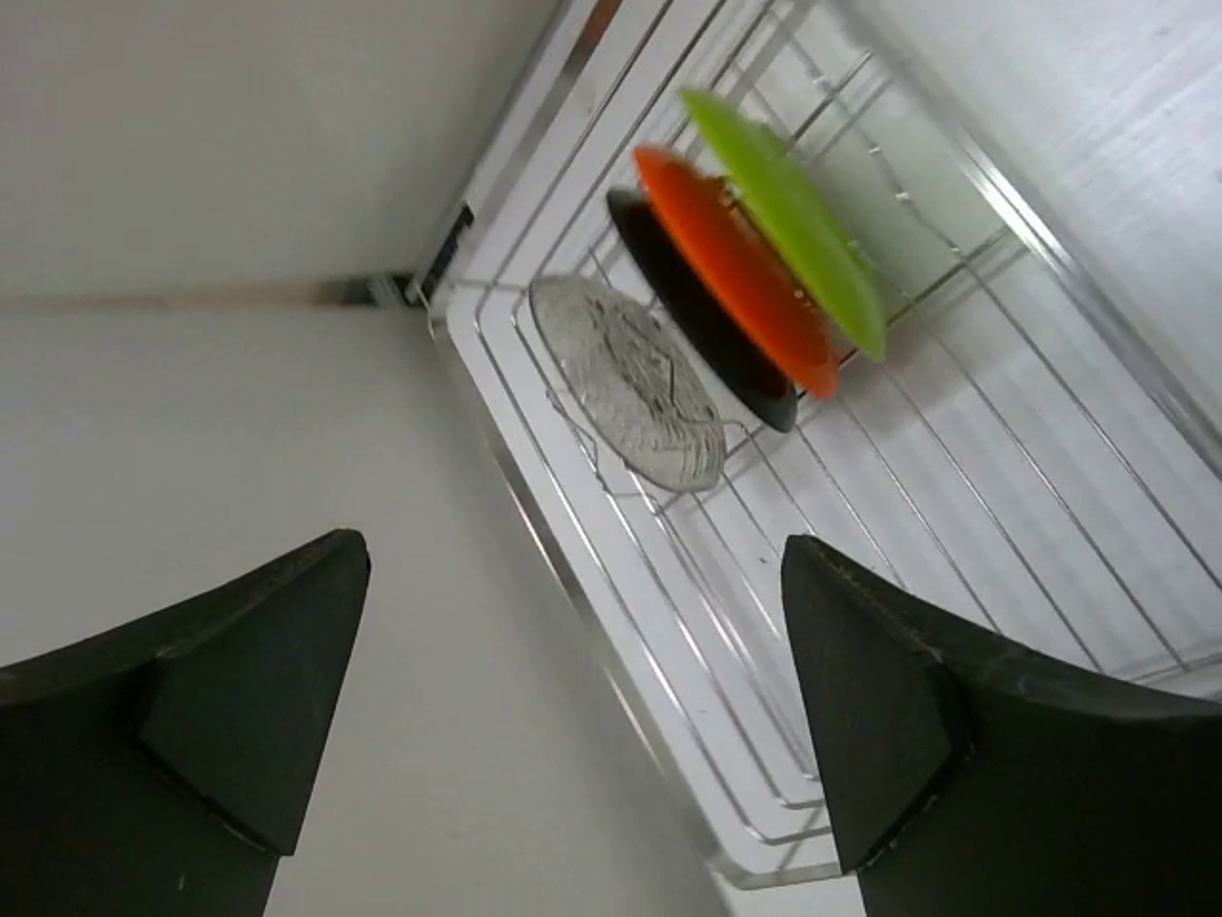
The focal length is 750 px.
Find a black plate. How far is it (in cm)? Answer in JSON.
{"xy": [739, 363], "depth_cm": 32.3}
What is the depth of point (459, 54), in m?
0.520
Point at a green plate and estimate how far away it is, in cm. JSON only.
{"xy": [783, 201], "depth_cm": 28.2}
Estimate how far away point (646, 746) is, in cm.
60.0
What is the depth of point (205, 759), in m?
0.092
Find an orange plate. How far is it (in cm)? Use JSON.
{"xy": [697, 211], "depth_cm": 30.0}
